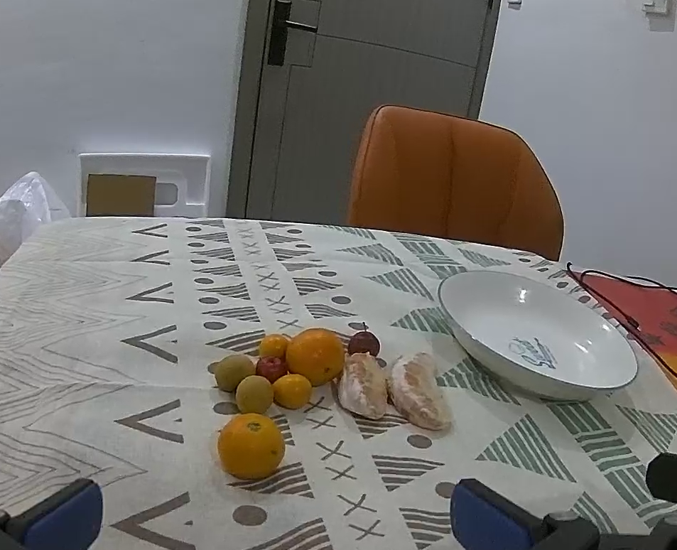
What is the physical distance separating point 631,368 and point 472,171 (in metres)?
0.655

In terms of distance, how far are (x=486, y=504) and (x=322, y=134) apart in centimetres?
183.0

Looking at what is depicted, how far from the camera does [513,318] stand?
0.539 metres

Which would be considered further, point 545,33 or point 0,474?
point 545,33

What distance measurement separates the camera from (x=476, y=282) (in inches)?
21.19

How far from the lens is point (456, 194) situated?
102.6 centimetres

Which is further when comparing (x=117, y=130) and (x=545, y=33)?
(x=117, y=130)

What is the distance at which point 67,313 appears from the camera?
40.6 cm

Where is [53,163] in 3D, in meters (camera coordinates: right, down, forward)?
(-0.986, -0.430, 1.652)

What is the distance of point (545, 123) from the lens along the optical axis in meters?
1.554

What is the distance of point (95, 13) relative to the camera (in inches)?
58.56

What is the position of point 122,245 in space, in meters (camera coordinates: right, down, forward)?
(-0.237, -0.038, 0.552)

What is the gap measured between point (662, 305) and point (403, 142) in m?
0.529

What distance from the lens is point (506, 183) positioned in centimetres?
103.2

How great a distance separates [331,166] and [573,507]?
5.584 ft

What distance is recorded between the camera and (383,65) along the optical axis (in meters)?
1.795

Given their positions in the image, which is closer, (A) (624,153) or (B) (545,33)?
(A) (624,153)

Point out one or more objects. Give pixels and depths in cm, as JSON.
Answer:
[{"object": "small red fruit", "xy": [271, 369], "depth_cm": 36.4}, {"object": "lone orange", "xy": [251, 445], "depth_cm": 27.6}, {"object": "table", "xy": [58, 339], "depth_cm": 36.5}, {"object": "white bowl", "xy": [499, 303], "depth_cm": 54.3}]
